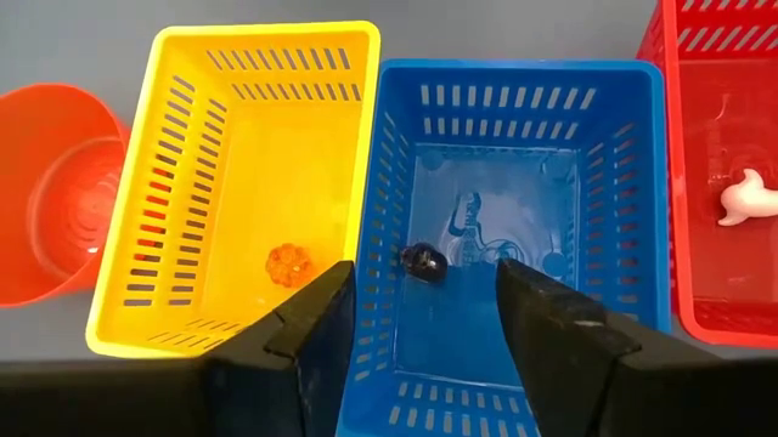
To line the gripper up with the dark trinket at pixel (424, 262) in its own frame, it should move 0.8 cm to the right and 3.1 cm down.
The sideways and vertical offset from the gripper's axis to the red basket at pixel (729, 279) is 14.6 cm to the right and 3.3 cm down.
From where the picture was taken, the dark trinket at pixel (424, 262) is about 19.0 cm away.
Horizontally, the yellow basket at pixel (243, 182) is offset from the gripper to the left.
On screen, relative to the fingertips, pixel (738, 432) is lower.
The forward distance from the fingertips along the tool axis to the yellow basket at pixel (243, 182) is 12.8 cm.
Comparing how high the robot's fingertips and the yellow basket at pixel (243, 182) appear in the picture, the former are lower.
